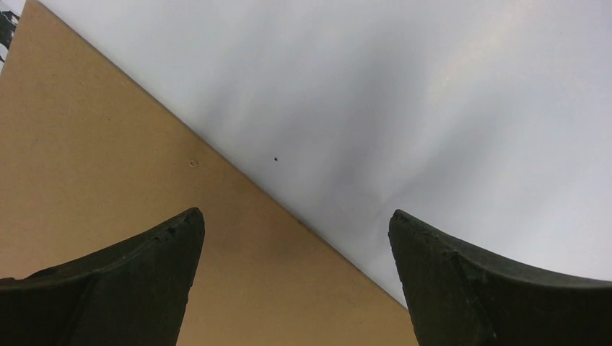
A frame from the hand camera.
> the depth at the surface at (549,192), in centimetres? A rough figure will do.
15
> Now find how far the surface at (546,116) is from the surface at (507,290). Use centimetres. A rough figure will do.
11
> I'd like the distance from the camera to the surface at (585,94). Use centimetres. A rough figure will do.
13
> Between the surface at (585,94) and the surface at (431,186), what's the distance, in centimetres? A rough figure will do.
7
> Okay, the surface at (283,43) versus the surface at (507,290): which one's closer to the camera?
surface at (507,290)
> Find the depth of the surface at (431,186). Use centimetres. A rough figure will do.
15
